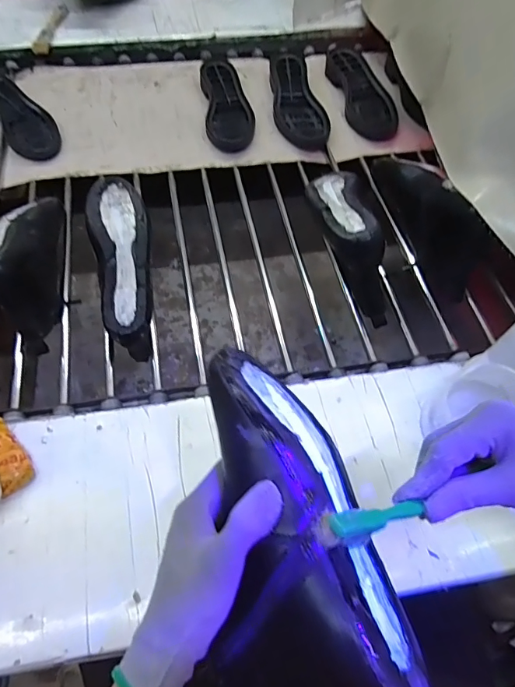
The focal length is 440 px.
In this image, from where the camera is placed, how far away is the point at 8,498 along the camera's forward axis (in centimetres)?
44.6

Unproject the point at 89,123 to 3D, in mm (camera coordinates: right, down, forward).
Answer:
(-320, -418, 828)

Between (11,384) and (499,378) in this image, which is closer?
(499,378)

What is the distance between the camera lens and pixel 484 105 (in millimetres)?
577

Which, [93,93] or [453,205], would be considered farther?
[93,93]

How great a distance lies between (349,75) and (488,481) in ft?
2.917

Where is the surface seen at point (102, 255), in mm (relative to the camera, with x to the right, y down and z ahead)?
(-209, -119, 587)

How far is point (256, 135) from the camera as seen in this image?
2.699 feet

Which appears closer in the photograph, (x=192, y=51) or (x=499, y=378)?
(x=499, y=378)

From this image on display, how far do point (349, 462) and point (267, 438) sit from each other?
0.237 metres

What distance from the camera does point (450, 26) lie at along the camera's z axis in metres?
0.658

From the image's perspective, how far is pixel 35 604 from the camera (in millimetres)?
406

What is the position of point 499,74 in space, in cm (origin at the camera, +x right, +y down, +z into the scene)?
(31.9, -35.5, 57.4)

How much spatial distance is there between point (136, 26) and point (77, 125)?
310mm

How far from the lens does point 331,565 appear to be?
249mm

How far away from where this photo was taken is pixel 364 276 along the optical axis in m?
0.604

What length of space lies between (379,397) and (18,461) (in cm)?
40.7

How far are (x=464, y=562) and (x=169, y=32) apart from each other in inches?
43.82

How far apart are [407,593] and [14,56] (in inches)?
46.57

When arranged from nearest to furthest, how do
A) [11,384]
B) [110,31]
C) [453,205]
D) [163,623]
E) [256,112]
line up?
[163,623] → [11,384] → [453,205] → [256,112] → [110,31]

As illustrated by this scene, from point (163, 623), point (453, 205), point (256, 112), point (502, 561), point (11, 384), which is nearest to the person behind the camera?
point (163, 623)

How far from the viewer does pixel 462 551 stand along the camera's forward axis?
0.439 m

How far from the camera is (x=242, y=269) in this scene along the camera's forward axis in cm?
87.5
